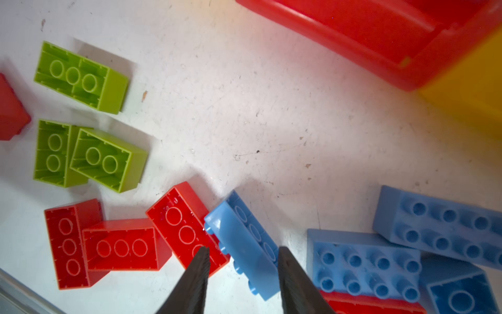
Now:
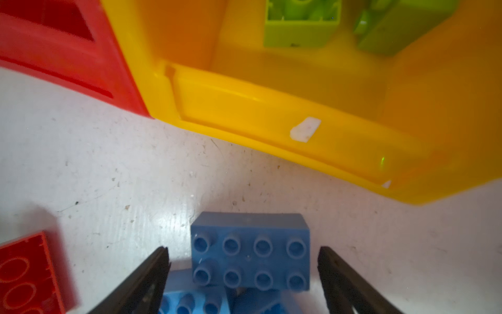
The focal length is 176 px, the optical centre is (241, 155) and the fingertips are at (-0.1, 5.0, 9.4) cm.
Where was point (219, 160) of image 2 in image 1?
[412, 142]
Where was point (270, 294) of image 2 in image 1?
[469, 265]
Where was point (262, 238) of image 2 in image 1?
[482, 215]
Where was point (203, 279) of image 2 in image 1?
[411, 238]
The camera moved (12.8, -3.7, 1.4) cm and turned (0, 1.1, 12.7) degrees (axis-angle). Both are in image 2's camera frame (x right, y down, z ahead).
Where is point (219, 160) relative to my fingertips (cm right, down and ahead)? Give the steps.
Match in image 1: (412, 142)
Lens distortion: small
Without the rotation = (412, 142) rotated by (0, -1.1, -12.7) degrees = (399, 106)
Disparity in x = 399 - 219 = 180 px
Pixels from centre = 399 - 241 = 158 px
Depth = (focal length · move right - pixels from centre · move ahead) / disparity = (176 · 12.8 - 158 · 1.4) / 180 = (2252.8 - 221.2) / 180 = 2031.6 / 180 = 11.3 cm
Right of the camera = (x - centre x) · depth / focal length = (219 - 241) · 11.3 / 176 = -1.4 cm
Down from the camera = (y - centre y) · depth / focal length = (160 - 155) · 11.3 / 176 = 0.3 cm
From the fingertips = (right, down, depth) - fingertips = (-1.4, 0.3, 11.3) - (-0.1, 5.0, 9.4) = (-1.3, -4.7, 1.9) cm
Between the fingers? no
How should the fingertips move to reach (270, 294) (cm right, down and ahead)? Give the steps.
Match in image 1: (469, 265)
Lens distortion: small
Without the rotation = (469, 265) rotated by (0, -1.1, -12.7) degrees = (478, 211)
Disparity in x = 478 - 270 = 208 px
Pixels from centre = 478 - 241 = 237 px
Depth = (focal length · move right - pixels from centre · move ahead) / disparity = (176 · 12.8 - 237 · 1.4) / 208 = (2252.8 - 331.8) / 208 = 1921 / 208 = 9.2 cm
Right of the camera ≈ 1.5 cm
Down from the camera ≈ 6.8 cm
From the fingertips = (right, down, depth) - fingertips = (1.5, 6.8, 9.2) - (-0.1, 5.0, 9.4) = (1.6, 1.8, -0.2) cm
Between the fingers? maybe
